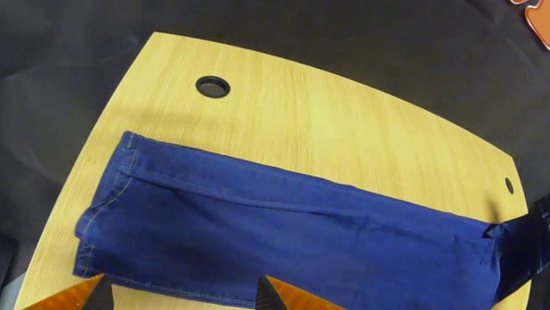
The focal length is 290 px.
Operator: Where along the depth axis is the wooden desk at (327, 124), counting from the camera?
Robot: 38.5 centimetres
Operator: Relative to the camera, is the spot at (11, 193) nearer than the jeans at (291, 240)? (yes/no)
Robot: no
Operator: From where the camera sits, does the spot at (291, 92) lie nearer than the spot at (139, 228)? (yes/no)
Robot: no
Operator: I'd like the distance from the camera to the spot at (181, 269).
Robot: 20.6 centimetres
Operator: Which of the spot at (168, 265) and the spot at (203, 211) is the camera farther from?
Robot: the spot at (203, 211)
